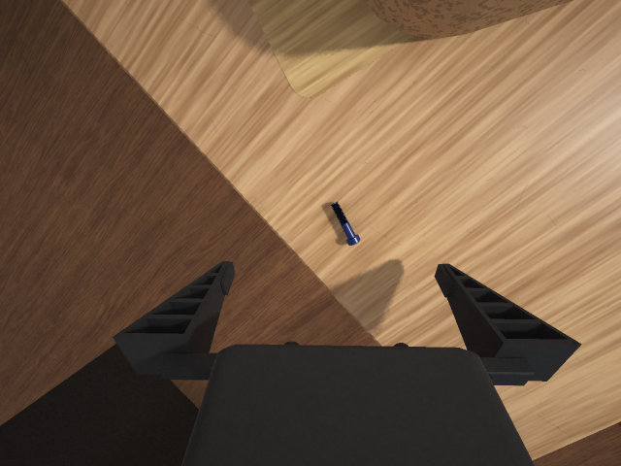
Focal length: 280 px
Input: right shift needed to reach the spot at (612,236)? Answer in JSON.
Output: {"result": true}
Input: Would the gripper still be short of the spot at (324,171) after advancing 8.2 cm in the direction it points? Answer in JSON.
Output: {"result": false}
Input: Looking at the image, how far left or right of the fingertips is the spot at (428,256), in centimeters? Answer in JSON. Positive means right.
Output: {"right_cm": 5.4}
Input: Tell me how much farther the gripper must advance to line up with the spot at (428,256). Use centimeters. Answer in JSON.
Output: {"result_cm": 1.7}
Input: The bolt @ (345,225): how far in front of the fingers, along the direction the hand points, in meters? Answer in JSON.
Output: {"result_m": 0.025}
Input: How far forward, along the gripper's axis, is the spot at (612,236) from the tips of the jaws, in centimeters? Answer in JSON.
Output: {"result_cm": 1.0}
